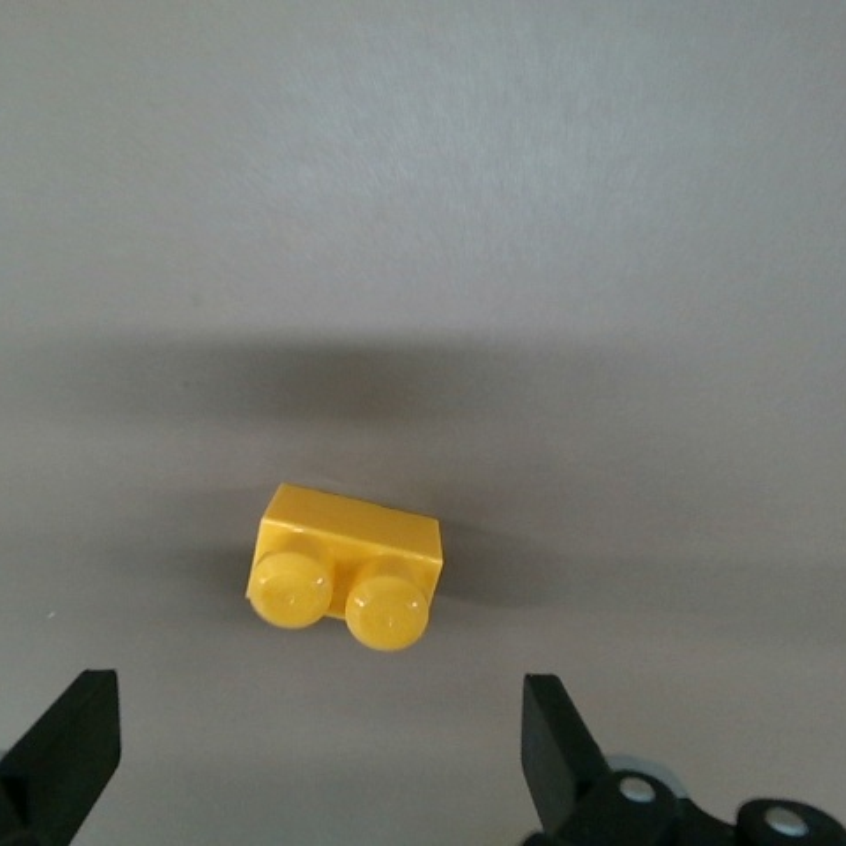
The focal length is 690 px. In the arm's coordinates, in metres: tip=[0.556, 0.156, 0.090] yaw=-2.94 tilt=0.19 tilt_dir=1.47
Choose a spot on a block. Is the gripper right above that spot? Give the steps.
Block: pixel (335, 556)
Going straight down, the gripper lands at: (345, 572)
Gap right in the picture: about -0.004 m
Gap up in the picture: about 0.003 m
Picture right, in the arm's axes = (cos(yaw), sin(yaw)) = (cos(-2.94), sin(-2.94)) = (-0.980, -0.200)
Picture up, in the arm's axes = (-sin(yaw), cos(yaw)) = (0.200, -0.980)
Move = gap right * picture right + gap up * picture up = -0.004 * (-0.980, -0.200) + 0.003 * (0.200, -0.980) = (0.005, -0.002) m
New position = tip + move = (0.556, 0.156) + (0.005, -0.002) = (0.561, 0.154) m
Length of the move = sqrt(0.005^2 + (-0.002)^2) = 0.005 m
Lined up (within 0.02 m)? 0.005 < 0.02, so yes
